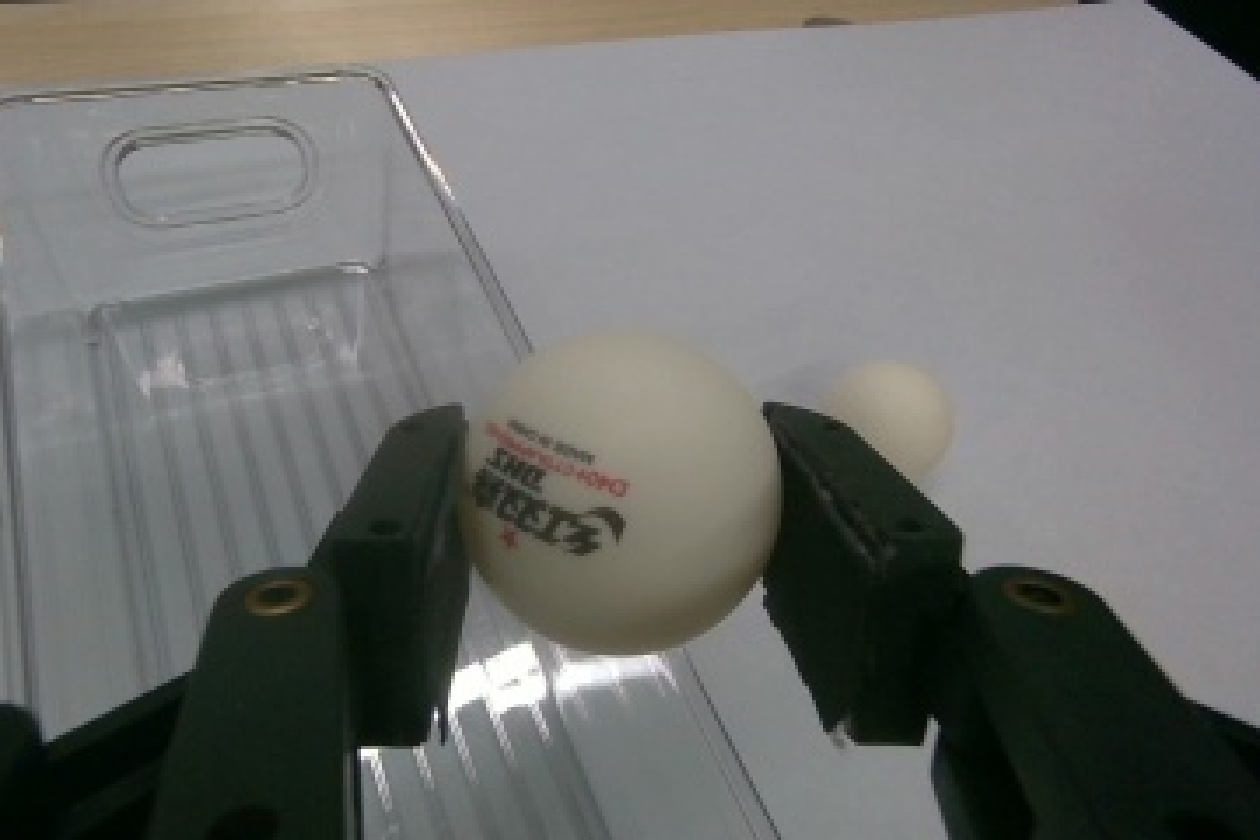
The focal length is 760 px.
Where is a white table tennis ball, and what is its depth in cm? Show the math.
Position in the image: (887, 397)
Opposite edges: (849, 372), (946, 447)
Span in the image = √((946 − 849)² + (447 − 372)²) = 123 px
Actual span ≈ 3.6 cm
Distance from the camera = focal length × actual span / span in the image = 760 × 3.6 / 123 = 22.2 cm
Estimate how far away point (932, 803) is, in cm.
19.9
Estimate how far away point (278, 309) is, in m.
0.249
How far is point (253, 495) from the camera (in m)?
0.213
